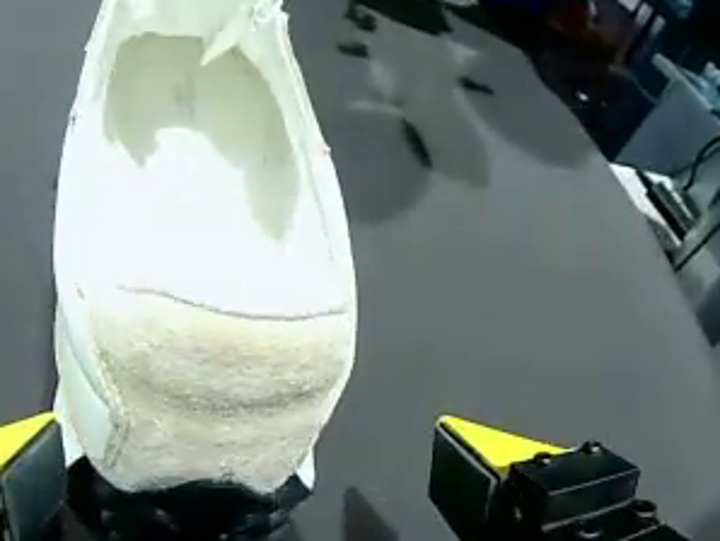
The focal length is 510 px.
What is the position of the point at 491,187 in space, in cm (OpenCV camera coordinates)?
(8.8, -5.3, 32.7)

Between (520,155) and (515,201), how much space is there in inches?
2.31

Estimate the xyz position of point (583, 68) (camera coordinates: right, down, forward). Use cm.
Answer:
(149.5, -125.6, 291.2)

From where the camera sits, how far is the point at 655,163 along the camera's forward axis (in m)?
1.096

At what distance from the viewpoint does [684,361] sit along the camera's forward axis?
301 mm

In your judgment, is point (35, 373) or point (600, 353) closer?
point (35, 373)

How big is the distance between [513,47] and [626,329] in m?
0.359

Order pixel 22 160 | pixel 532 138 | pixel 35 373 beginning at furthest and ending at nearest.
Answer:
pixel 532 138 → pixel 22 160 → pixel 35 373

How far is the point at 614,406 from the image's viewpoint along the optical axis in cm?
25.3

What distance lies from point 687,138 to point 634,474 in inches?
48.01

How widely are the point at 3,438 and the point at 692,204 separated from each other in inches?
49.74

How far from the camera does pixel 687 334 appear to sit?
32.0 centimetres

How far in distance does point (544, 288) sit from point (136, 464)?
0.802ft

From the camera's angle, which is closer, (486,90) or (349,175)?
(349,175)

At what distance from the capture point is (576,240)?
32.9 cm

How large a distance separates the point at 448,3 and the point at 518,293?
16.38 inches

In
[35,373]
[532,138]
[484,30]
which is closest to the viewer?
[35,373]

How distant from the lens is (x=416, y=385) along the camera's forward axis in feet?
0.715

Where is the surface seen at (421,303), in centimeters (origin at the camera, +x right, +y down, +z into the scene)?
(3.0, 1.6, 24.7)

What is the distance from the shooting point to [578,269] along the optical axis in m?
0.310

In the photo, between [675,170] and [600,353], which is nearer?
[600,353]

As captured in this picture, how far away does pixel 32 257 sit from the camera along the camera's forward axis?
0.184 metres

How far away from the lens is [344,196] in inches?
10.71
